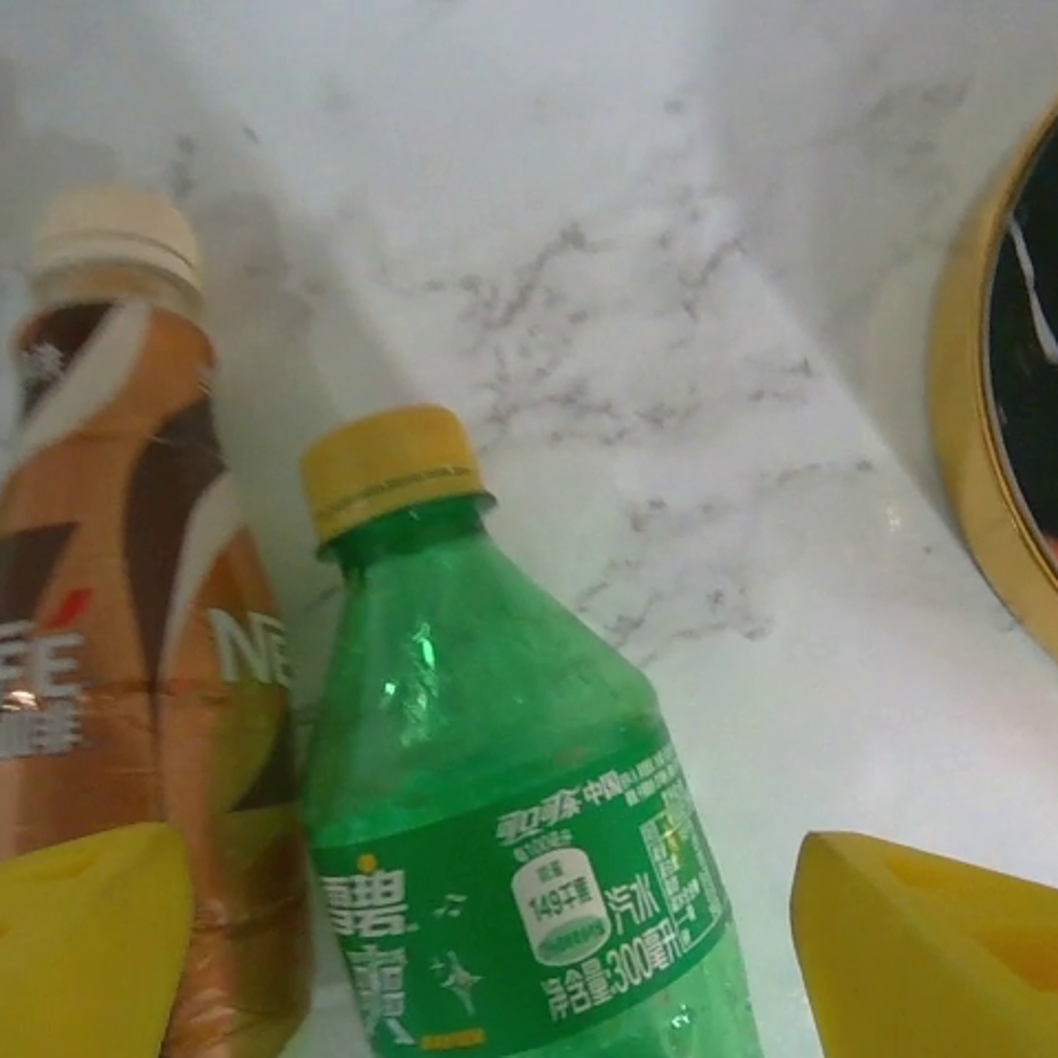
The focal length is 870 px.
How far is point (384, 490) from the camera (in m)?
0.14
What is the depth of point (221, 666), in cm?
14.0
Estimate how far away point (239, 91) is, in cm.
19.8
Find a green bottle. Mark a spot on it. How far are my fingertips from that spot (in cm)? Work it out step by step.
Where the fingertips would meet: pixel (492, 871), depth ≈ 9.3 cm
Green bottle: pixel (510, 816), depth ≈ 11.6 cm
Forward = object depth - fingertip depth = 11.6 - 9.3 = 2.3 cm
Right of the fingertips ≈ 0.3 cm
Down from the fingertips ≈ 0.1 cm
Distance = sqrt(forward^2 + right^2 + down^2) = sqrt(2.3^2 + 0.3^2 + 0.1^2) = 2.3 cm
